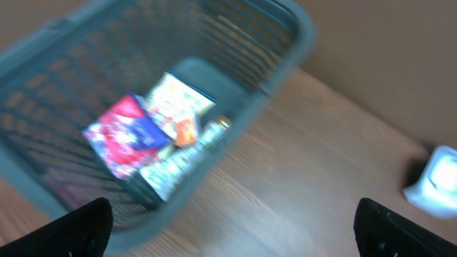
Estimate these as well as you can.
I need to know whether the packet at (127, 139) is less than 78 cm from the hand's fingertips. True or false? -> true
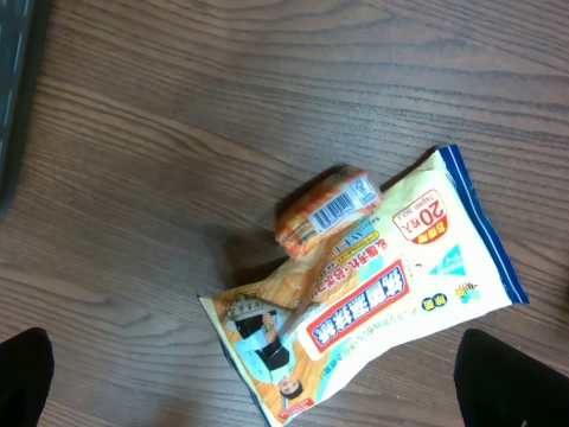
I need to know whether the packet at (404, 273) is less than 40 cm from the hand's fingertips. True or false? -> true
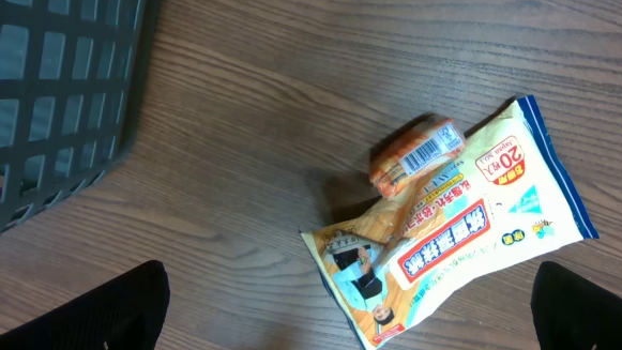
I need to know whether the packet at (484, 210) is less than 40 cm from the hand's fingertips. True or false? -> true
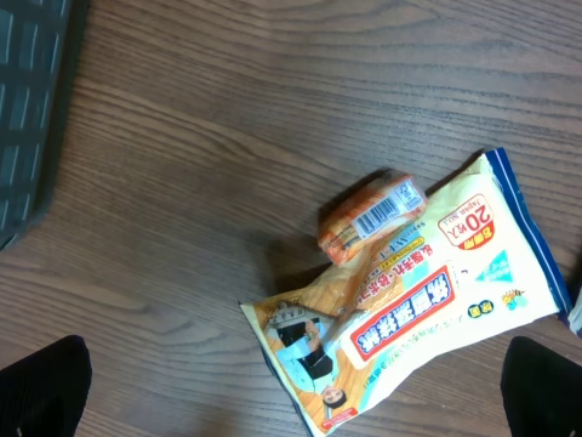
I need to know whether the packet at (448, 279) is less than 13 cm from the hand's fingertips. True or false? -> false
